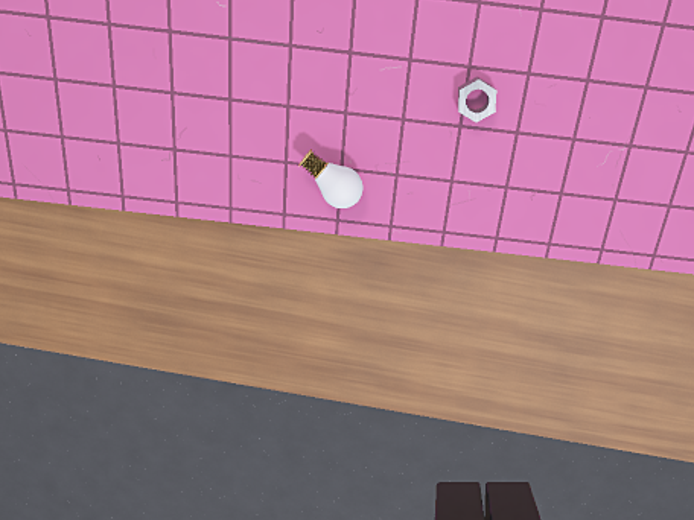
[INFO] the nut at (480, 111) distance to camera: 13.5 inches
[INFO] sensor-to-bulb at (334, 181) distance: 14.0 inches
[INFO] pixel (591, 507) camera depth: 62.7 inches
